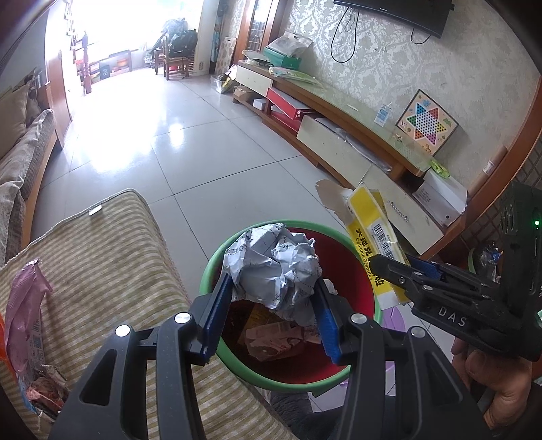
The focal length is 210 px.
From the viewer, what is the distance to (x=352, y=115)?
0.827 meters

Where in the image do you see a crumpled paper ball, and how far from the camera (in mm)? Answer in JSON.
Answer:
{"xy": [274, 267], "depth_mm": 107}

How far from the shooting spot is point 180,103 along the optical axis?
1.466 metres

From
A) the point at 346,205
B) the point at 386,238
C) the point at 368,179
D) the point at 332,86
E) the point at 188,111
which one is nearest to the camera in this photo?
the point at 386,238

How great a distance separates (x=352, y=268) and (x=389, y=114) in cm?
90.7

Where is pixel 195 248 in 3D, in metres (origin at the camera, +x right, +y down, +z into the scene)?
(-0.279, 0.076, 0.727)

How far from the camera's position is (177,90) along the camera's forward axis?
5.503 feet

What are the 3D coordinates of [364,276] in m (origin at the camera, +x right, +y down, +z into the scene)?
(0.140, 0.072, 0.286)

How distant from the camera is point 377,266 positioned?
0.514ft

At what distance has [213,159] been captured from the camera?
3.442 ft

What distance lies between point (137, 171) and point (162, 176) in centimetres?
16.3

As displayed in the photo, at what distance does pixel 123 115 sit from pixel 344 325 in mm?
2018

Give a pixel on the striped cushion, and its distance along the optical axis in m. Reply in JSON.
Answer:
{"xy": [112, 270], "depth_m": 0.190}

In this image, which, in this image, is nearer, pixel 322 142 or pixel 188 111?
pixel 322 142

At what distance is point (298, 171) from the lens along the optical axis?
1.117m

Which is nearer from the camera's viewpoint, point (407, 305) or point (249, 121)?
point (407, 305)

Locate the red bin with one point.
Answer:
(338, 366)

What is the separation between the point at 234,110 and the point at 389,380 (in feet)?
6.430

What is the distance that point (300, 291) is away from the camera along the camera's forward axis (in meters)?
0.100

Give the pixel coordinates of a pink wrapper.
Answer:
(25, 304)

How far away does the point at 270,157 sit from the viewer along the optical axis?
114.6 centimetres
